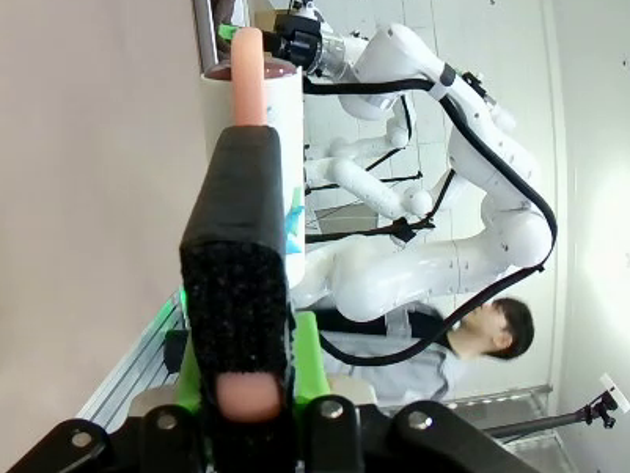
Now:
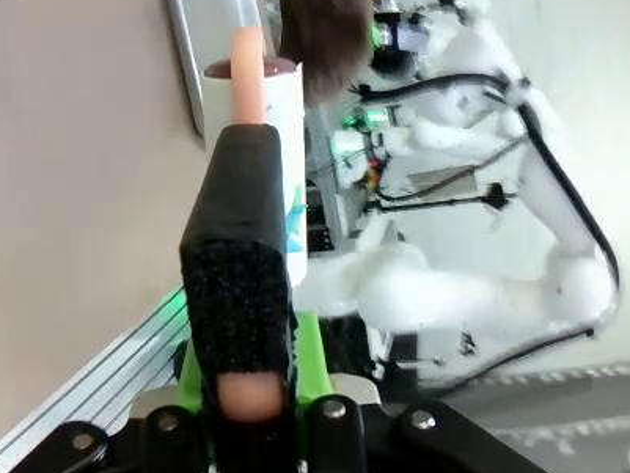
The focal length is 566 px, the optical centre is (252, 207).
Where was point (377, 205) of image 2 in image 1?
hidden
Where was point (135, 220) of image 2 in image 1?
[184, 183]
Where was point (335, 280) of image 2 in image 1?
[307, 271]
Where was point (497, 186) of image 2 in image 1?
[402, 217]
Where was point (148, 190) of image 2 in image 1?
[189, 160]
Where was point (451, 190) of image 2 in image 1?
[357, 223]
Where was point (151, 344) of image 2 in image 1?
hidden
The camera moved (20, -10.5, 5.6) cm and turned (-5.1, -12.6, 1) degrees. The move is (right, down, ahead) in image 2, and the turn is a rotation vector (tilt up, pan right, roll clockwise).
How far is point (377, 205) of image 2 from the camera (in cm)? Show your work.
Match in image 1: hidden, so can't triangulate
Depth ≈ 273.3 cm
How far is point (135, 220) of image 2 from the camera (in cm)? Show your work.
Match in image 1: (184, 183)
Lens distortion: small
Corrected for the turn = (184, 183) rotated by (5.1, 12.6, -1) degrees = (308, 132)
Parallax in x = 308 − 135 = 173 px
Pixels from centre = 308 − 252 = 56 px
Depth = (focal length × move right − pixels from centre × move ahead) / parallax = (566 × 20 − 56 × 5.6) / 173 = (11320 − 313.6) / 173 = 11006.4 / 173 = 63.6 cm
